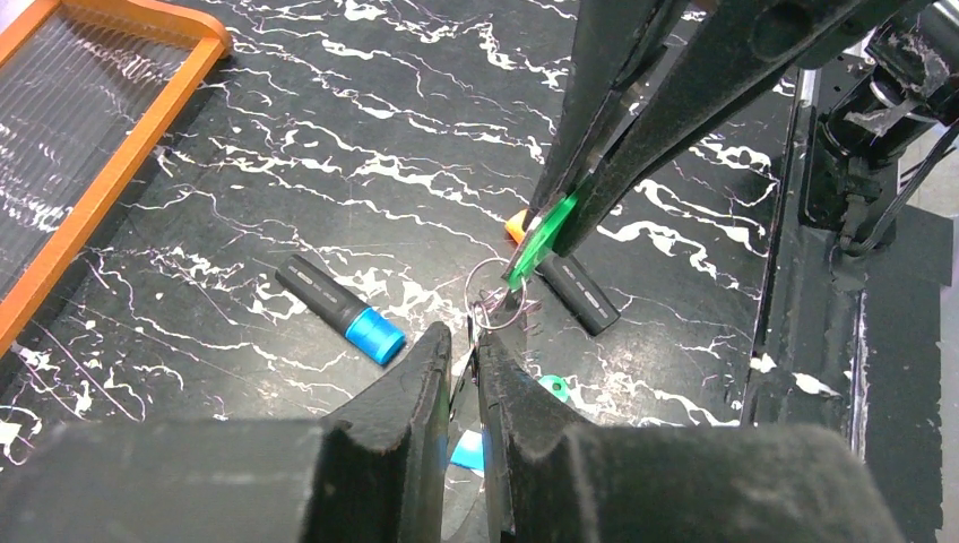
**Question:** Are my finger tips less than 10 centimetres off from the blue-capped marker? Answer yes or no.
**Answer:** No.

**Question:** Give me the fingertip distance to the blue cap at pixel [371, 334]. Tell me briefly.
**Answer:** From the end effector fingertips to the blue cap at pixel [371, 334] it is 19.1 centimetres.

